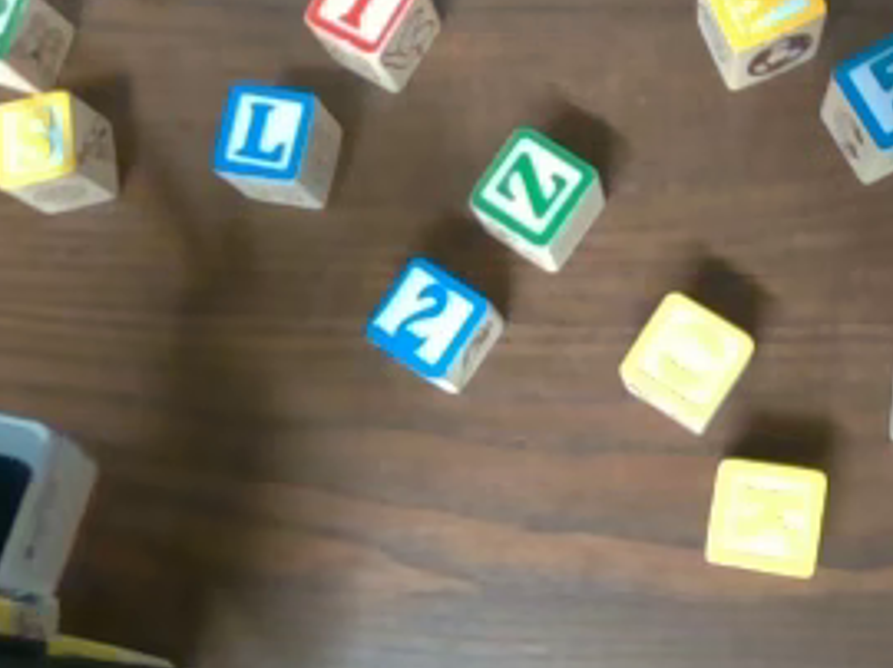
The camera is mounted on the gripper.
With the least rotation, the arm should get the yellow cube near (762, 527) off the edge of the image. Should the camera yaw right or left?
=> left
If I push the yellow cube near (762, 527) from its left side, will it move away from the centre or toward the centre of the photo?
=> away from the centre
